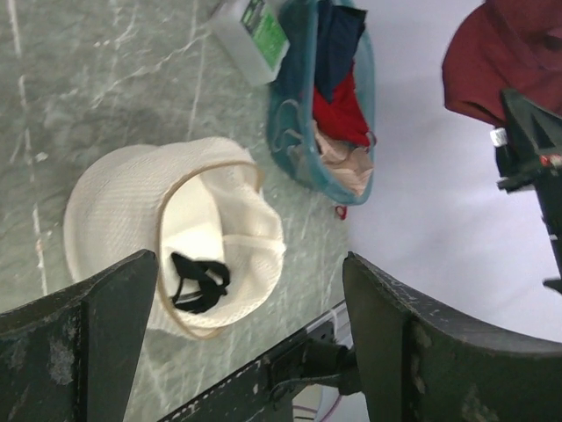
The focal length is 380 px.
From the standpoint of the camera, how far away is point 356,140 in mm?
655

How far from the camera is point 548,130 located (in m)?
0.38

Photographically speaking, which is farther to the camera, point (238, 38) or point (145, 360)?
point (238, 38)

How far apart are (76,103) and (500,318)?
0.73 m

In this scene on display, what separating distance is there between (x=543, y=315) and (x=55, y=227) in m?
0.73

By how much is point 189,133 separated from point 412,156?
48.3cm

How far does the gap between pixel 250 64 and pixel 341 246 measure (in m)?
0.41

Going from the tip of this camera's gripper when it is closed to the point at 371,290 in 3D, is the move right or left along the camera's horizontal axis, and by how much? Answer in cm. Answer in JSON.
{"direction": "right", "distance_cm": 3.9}

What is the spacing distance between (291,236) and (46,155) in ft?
1.24

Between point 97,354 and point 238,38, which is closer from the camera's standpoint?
point 97,354

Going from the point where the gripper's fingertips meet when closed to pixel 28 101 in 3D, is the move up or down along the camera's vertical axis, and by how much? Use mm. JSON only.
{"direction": "up", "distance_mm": 103}

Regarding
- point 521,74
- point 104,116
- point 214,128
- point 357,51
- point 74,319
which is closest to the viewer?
point 74,319

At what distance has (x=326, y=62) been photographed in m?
0.62

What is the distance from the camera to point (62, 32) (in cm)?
31.0

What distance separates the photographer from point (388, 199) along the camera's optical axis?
781 mm

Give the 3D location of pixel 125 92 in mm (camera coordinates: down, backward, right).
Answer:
(-114, -359, -151)

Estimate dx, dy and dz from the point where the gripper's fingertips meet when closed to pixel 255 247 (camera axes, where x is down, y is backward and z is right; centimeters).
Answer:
(1.6, -20.9, -1.1)

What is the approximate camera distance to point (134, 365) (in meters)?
0.12

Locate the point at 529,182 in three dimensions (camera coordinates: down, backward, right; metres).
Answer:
(-0.029, -0.391, 0.251)

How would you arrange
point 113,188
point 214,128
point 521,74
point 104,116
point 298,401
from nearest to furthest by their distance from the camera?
point 113,188 < point 104,116 < point 521,74 < point 214,128 < point 298,401

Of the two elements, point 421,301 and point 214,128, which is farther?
point 214,128

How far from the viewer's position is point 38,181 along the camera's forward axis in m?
0.28

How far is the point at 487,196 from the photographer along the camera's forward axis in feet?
2.24

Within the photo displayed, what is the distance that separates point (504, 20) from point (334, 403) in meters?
0.61

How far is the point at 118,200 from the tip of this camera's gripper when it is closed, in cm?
14.3

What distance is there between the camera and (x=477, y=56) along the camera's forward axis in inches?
15.31

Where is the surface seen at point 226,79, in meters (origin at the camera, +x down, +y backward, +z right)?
(-0.171, -0.493, -0.071)
